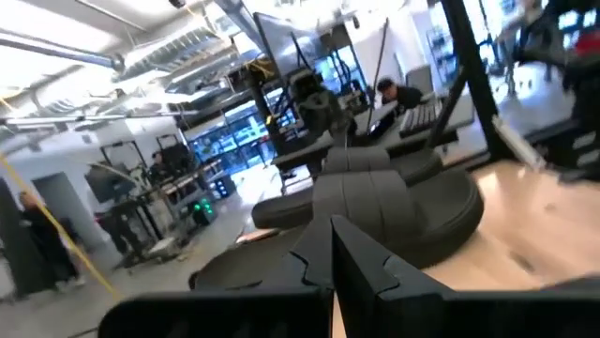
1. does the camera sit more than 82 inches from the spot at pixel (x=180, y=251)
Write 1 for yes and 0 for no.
1
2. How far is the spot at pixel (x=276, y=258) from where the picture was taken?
23.5 centimetres
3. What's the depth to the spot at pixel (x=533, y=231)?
43.0 centimetres
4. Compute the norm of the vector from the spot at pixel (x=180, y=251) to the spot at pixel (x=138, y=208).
79.5 centimetres
